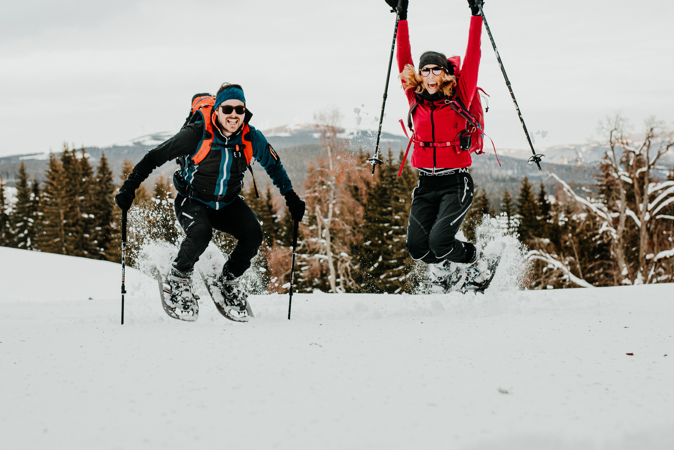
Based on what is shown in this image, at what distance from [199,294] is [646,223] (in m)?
21.0

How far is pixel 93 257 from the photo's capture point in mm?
36315

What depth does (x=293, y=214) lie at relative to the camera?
5113mm

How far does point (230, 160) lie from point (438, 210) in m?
2.07

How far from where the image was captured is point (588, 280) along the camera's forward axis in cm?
3268

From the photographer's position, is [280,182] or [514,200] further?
[514,200]

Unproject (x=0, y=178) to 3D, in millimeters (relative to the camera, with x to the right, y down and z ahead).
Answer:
(-47830, -6632, 77688)

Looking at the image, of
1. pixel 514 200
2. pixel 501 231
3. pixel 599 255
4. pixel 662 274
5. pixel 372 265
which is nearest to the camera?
pixel 501 231

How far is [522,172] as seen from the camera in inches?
2137

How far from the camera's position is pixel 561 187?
72.8ft

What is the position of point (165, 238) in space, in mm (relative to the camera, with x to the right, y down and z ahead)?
(-1965, 149, 6291)

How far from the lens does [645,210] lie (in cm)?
2111

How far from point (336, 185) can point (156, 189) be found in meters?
8.00

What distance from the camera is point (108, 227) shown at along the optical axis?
35588 millimetres

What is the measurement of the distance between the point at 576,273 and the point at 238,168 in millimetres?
30729

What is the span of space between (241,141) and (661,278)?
81.8 feet

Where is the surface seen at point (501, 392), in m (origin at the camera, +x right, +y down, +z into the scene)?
(0.73, 0.74, 2.48)

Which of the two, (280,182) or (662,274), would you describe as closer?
(280,182)

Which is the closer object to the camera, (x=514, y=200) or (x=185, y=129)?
(x=185, y=129)

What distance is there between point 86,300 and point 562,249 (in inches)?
1114

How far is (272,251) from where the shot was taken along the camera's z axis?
70.7 ft

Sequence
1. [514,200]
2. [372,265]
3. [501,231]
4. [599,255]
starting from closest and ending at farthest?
[501,231] < [372,265] < [599,255] < [514,200]

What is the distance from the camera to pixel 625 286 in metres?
6.60
